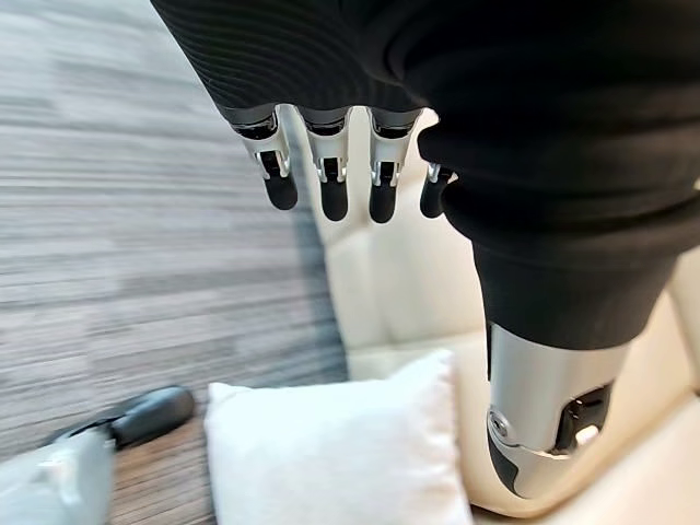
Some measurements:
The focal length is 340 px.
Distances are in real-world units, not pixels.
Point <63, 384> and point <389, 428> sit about 45 cm from each other.
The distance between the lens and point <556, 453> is 7 cm.
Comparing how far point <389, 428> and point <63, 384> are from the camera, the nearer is point <389, 428>.
